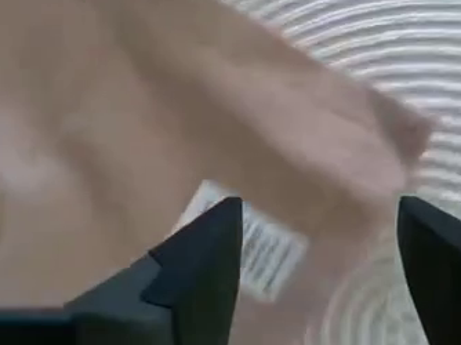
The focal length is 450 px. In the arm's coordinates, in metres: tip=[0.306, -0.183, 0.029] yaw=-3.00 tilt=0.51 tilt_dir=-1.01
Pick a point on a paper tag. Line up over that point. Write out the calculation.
Paper tag: pixel (273, 244)
Where the gripper would land: (341, 209)
Error right in the image ~ -0.022 m
Error up in the image ~ -0.012 m
Image right, in the arm's axes = (cos(yaw), sin(yaw)) = (cos(-3.00), sin(-3.00)) = (-0.990, -0.141)
Image up, in the arm's axes = (-sin(yaw), cos(yaw)) = (0.141, -0.990)
Move = error right * image right + error up * image up = -0.022 * (-0.990, -0.141) + (-0.012) * (0.141, -0.990) = (0.020, 0.015) m
New position = tip + move = (0.306, -0.183) + (0.020, 0.015) = (0.326, -0.168) m
Length of the move = sqrt(0.020**2 + 0.015**2) = 0.025 m
Already lined up (within 0.02 m)? 0.025 >= 0.02, so no
